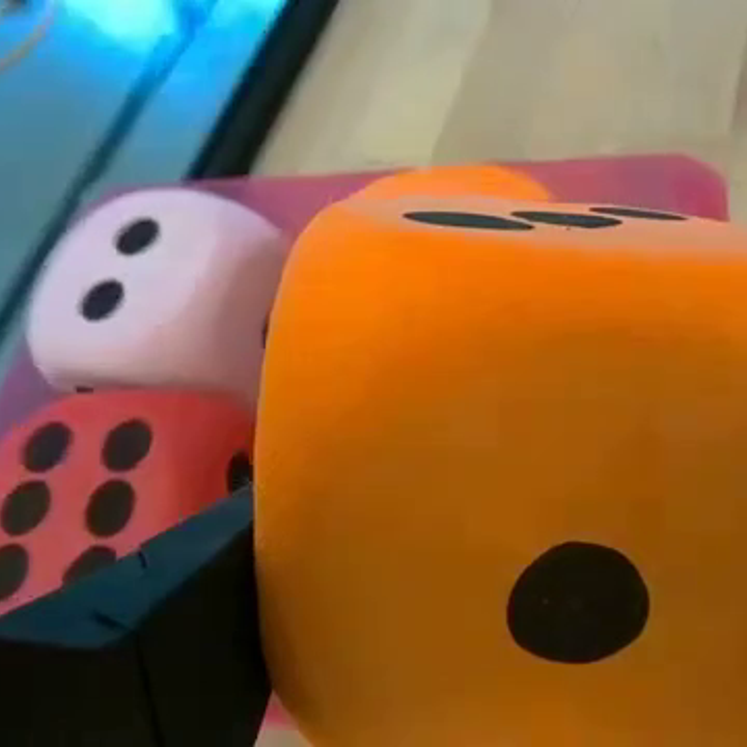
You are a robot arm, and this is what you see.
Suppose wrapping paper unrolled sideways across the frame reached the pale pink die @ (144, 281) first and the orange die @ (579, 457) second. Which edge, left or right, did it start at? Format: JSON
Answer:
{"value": "left"}
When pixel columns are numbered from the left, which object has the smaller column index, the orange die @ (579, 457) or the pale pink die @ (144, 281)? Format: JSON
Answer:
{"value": "the pale pink die"}
